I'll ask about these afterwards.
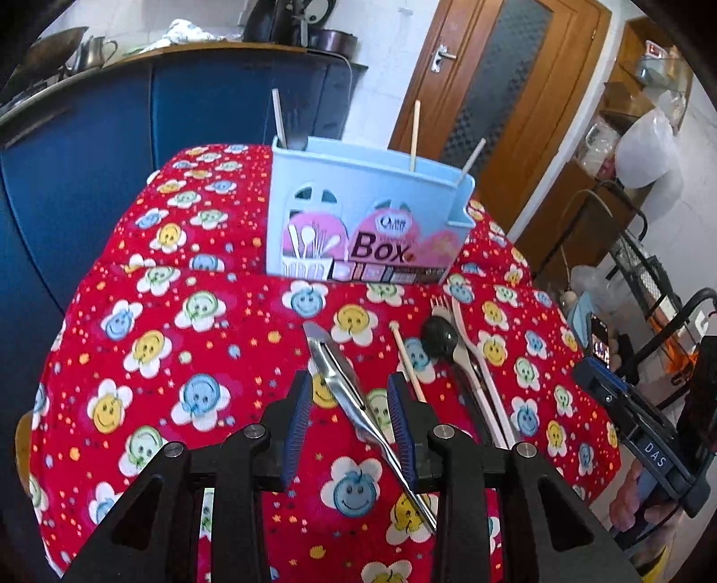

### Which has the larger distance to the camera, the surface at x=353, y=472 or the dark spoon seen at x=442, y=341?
dark spoon seen at x=442, y=341

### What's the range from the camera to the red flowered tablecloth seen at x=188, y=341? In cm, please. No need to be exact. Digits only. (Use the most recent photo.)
17

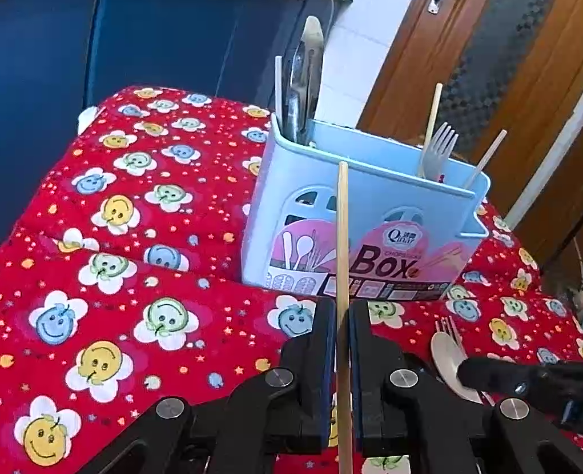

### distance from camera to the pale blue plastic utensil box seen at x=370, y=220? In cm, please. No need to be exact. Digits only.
23

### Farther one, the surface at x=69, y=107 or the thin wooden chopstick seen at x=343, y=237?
surface at x=69, y=107

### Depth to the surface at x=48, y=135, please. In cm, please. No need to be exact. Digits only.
54

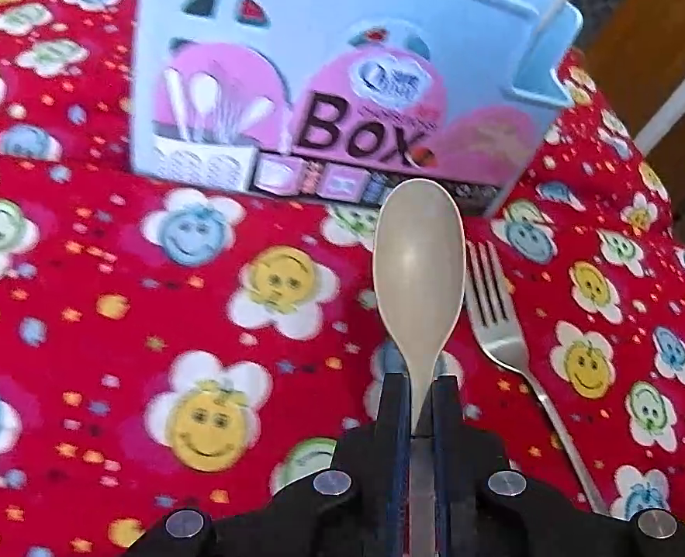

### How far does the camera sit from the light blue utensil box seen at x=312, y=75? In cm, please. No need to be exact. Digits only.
16

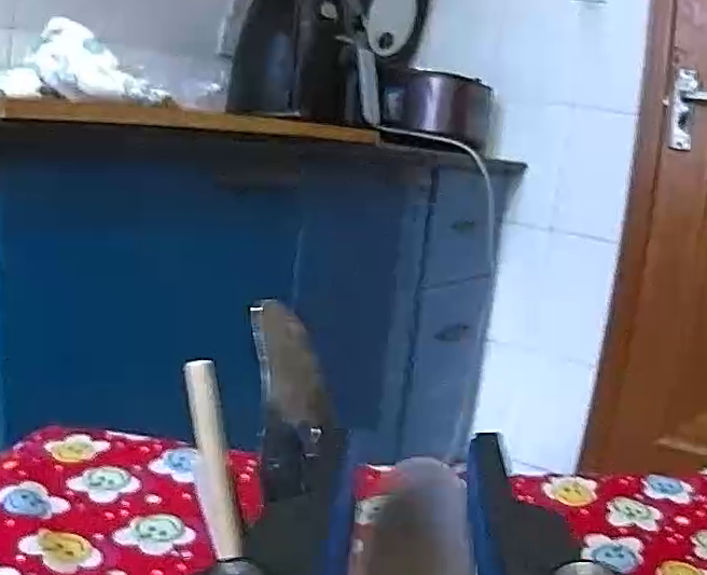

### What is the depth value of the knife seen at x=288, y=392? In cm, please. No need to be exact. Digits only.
13

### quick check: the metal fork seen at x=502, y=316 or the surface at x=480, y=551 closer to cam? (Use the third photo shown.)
surface at x=480, y=551

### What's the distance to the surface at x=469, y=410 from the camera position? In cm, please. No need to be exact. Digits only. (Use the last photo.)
162

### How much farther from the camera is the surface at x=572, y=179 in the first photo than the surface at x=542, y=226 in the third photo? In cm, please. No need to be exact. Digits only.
65

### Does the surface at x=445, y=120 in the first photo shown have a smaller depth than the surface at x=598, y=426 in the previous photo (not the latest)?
Nope.

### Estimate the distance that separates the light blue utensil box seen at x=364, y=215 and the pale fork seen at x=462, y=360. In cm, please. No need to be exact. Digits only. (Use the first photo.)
14

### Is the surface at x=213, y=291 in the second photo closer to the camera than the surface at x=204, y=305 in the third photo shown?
Nope.

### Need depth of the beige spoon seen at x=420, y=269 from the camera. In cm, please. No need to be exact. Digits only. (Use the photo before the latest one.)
14

